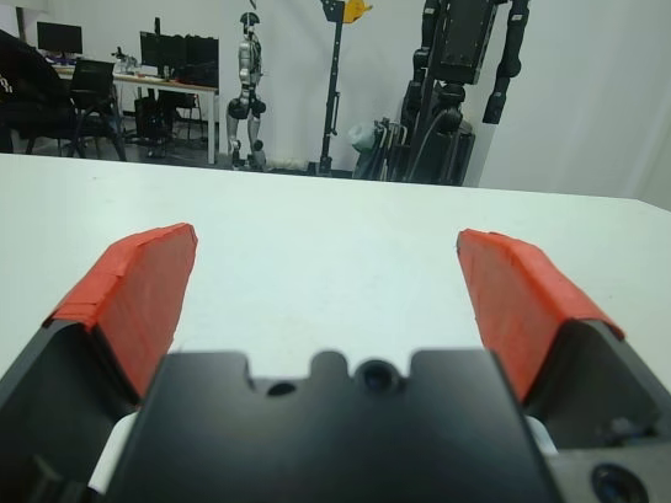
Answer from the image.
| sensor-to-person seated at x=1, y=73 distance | 186.2cm |
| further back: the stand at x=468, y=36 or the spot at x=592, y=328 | the stand at x=468, y=36 |
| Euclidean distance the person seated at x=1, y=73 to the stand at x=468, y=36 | 228.3cm |
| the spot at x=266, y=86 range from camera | 295.4cm |
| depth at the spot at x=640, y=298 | 34.5cm |
